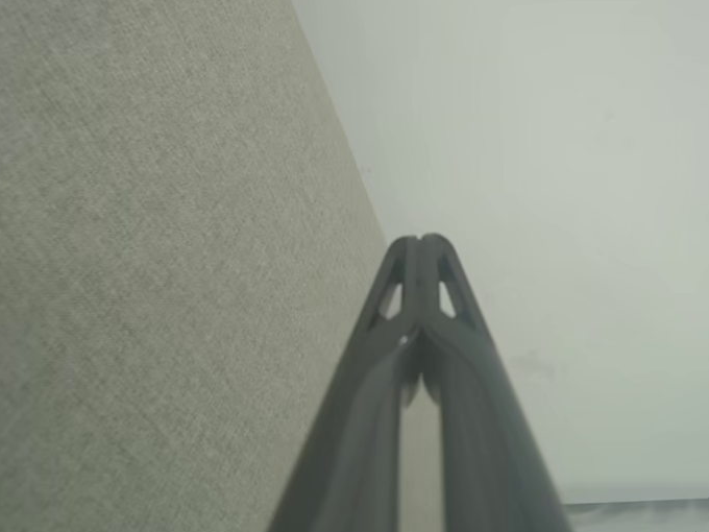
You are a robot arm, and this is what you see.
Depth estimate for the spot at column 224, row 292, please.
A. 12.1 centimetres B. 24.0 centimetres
B.
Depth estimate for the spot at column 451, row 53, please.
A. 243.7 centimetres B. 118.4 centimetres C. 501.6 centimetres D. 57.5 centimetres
D.
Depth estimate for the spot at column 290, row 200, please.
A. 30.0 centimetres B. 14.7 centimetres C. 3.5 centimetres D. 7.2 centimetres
A.
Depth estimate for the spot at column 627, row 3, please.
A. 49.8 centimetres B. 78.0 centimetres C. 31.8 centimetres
A.
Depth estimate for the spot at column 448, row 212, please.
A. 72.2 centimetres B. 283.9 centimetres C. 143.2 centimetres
A.
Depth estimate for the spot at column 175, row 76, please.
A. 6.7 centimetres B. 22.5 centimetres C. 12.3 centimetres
B.
